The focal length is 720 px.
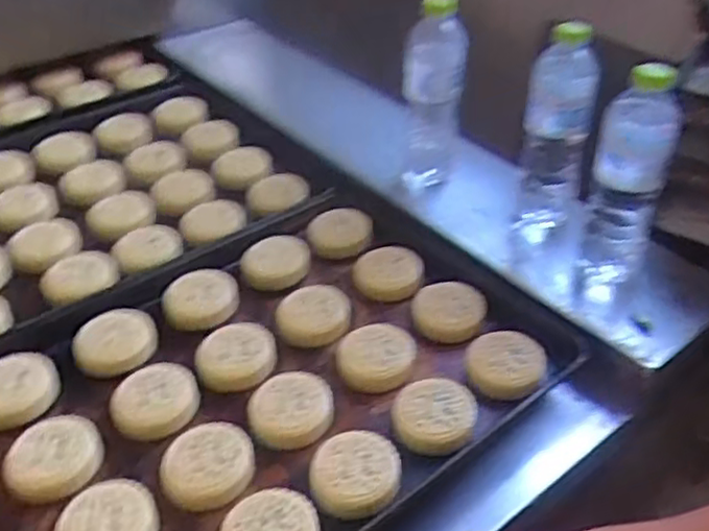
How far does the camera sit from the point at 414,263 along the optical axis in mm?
827

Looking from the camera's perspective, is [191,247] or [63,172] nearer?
[191,247]

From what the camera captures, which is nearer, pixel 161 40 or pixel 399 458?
pixel 399 458

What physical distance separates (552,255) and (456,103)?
228 mm

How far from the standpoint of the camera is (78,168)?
3.245 feet

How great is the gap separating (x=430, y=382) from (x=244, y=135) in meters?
0.549

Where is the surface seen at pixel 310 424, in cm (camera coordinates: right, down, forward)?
(-3.9, 14.2, 65.4)

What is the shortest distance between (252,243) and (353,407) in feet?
0.910

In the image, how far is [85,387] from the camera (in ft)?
2.377

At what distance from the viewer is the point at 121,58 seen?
1.221 m

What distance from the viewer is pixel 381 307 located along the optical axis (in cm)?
80.4

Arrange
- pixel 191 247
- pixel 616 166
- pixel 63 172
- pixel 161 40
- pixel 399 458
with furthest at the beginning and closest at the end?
pixel 161 40 → pixel 63 172 → pixel 191 247 → pixel 616 166 → pixel 399 458

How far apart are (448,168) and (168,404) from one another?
480 mm

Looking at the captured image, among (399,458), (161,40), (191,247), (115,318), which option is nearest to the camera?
(399,458)

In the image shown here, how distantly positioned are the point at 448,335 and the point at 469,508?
17.3 centimetres

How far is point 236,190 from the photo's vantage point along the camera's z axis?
39.87 inches

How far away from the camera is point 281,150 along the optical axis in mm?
1062

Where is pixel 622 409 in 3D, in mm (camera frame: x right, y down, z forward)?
(264, 142, 700)

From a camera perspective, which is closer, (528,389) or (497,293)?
(528,389)

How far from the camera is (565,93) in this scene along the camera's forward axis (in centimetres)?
77.0

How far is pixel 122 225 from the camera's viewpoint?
0.914 meters

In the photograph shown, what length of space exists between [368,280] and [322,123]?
25.89 inches

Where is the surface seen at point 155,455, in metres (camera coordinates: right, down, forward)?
(-0.176, 0.168, 0.650)
